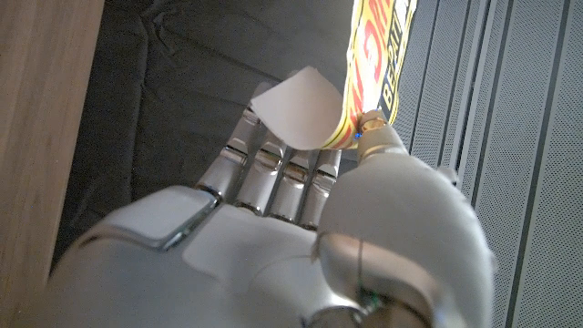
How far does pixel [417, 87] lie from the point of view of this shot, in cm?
133.9 centimetres
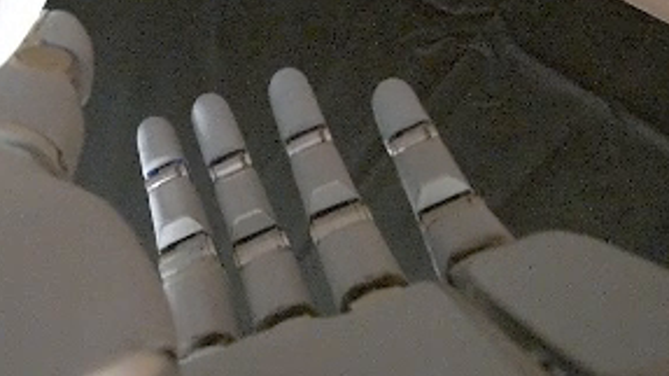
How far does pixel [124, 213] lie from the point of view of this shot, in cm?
60.3 centimetres
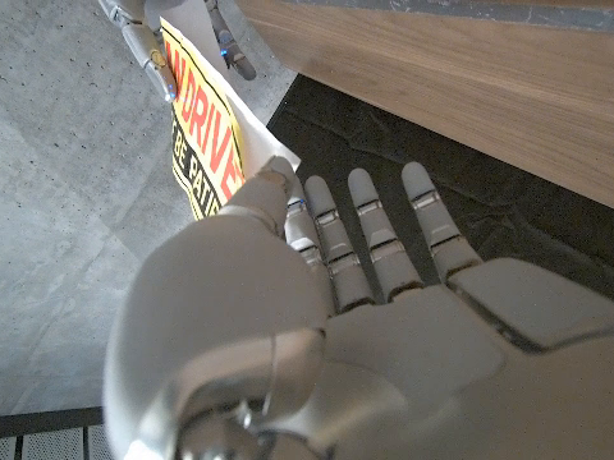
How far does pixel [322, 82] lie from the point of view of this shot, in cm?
83.4 centimetres
